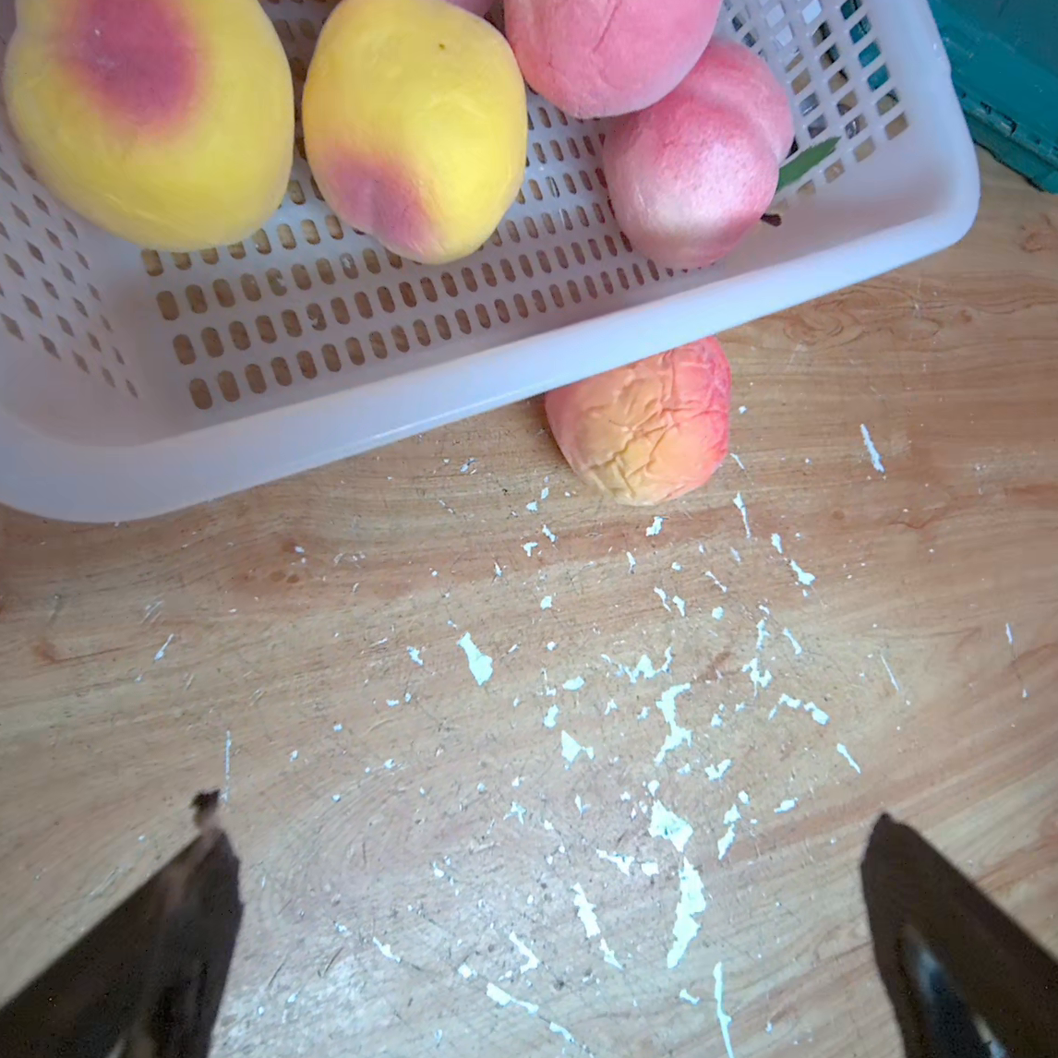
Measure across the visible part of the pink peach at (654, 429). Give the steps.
True span ~ 6.4 cm
Endpoints: (567, 460), (729, 404)
Apparent span = sqrt((729 - 567)**2 + (460 - 404)**2) = 171 px
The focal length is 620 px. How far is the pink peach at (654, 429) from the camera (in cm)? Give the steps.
Distance from the camera = focal length * true span / apparent span = 620 * 6.4 / 171 = 23.2 cm
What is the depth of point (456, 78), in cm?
19.7
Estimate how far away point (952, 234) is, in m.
0.239
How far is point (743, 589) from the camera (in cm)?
30.5
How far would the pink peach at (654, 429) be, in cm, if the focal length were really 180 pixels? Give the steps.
Distance from the camera = focal length * true span / apparent span = 180 * 6.4 / 171 = 6.7 cm
